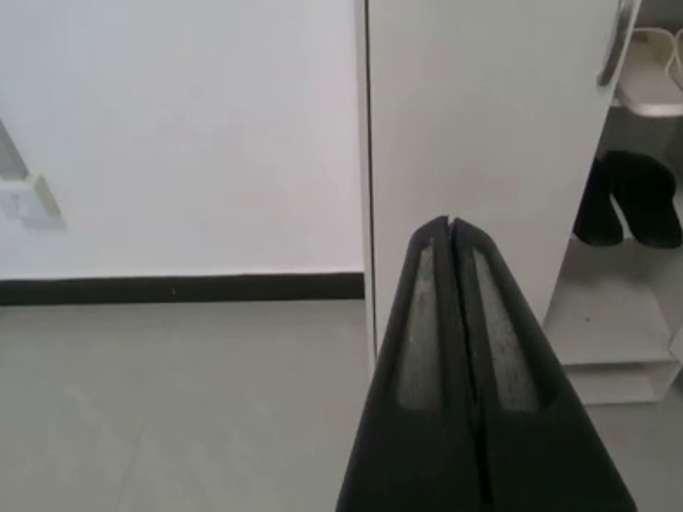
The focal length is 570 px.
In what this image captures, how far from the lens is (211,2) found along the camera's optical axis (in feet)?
2.820

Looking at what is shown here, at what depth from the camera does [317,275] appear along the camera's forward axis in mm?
1239

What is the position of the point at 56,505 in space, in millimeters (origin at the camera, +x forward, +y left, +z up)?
(1024, 488, -432)

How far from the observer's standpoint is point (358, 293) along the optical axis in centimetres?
126.5

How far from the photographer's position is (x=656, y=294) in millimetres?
1044

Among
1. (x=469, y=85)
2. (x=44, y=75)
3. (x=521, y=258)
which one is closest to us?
(x=469, y=85)

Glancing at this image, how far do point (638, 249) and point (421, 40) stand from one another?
78.5cm

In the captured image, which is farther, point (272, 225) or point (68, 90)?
point (272, 225)

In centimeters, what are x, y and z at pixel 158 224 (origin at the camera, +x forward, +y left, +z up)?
(116.0, 35.6, 6.3)

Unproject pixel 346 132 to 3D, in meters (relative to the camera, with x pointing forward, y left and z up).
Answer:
(0.985, -0.012, 0.214)

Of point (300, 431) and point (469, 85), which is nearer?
point (469, 85)

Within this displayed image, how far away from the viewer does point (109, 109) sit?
3.249 feet

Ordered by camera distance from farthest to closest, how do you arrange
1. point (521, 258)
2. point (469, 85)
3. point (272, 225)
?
point (272, 225) > point (521, 258) > point (469, 85)

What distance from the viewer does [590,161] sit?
2.183ft

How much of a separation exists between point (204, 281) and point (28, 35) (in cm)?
55.1

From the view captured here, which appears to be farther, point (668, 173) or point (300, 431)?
point (300, 431)

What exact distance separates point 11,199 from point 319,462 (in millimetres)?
737

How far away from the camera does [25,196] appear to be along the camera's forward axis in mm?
1086

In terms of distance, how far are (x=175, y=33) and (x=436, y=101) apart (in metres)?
0.487

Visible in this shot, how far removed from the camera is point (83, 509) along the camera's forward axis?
1017 mm

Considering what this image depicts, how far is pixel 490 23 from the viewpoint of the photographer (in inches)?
21.37

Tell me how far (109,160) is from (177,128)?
14.8cm

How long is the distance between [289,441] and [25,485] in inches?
18.29
